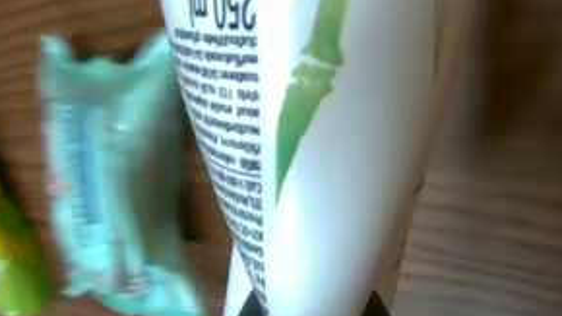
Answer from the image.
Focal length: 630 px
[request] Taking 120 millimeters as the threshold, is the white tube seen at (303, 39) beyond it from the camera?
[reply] no
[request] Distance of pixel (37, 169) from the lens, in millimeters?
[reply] Estimated at 328 millimeters.
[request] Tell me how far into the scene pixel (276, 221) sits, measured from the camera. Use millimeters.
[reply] I'd estimate 72 millimeters.
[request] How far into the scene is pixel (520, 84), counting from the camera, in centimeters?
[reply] Maybe 21.1 centimeters.
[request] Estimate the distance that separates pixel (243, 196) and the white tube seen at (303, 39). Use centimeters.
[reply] That's roughly 2.0 centimeters.
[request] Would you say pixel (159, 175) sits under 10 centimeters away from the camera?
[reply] no
